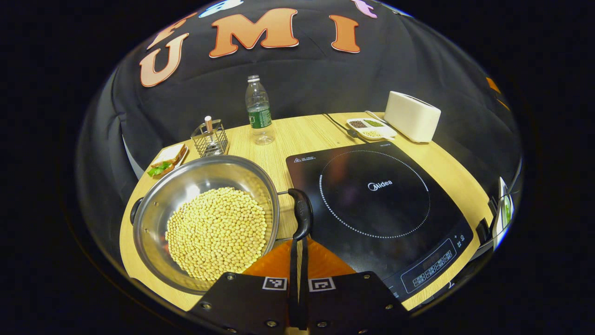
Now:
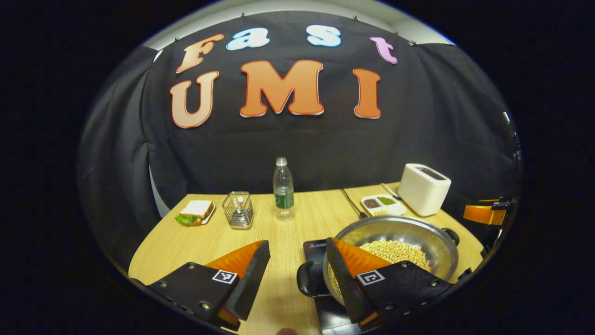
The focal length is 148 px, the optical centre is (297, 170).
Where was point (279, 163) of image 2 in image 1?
[250, 79]
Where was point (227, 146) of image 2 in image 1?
[198, 89]
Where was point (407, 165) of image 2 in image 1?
[392, 92]
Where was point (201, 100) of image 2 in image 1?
[169, 58]
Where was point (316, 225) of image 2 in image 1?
[299, 145]
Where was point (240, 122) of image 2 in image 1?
[209, 64]
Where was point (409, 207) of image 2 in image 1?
[399, 131]
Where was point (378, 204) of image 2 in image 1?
[365, 126]
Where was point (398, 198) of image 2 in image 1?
[386, 123]
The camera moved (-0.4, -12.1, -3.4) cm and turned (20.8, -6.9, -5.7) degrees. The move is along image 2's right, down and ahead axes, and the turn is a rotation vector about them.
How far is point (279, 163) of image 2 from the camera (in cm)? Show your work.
Match in image 1: (250, 79)
Lens distortion: too large to triangulate
Depth ≈ 43.0 cm
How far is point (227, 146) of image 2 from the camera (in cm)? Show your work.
Match in image 1: (198, 89)
Lens distortion: too large to triangulate
Depth ≈ 65.3 cm
